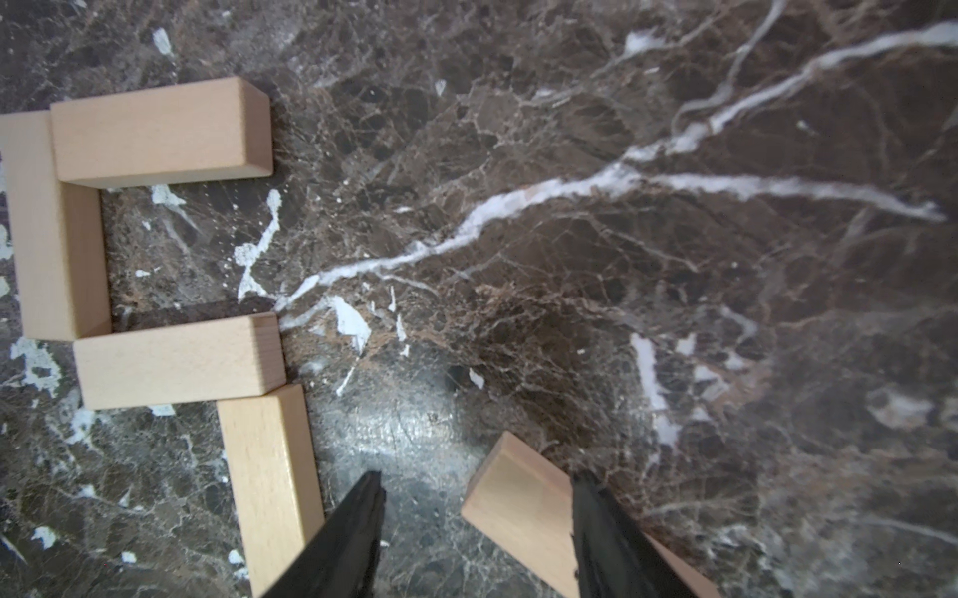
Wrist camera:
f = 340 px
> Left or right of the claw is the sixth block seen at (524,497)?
right
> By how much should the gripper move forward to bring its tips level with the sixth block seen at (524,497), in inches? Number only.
0.5
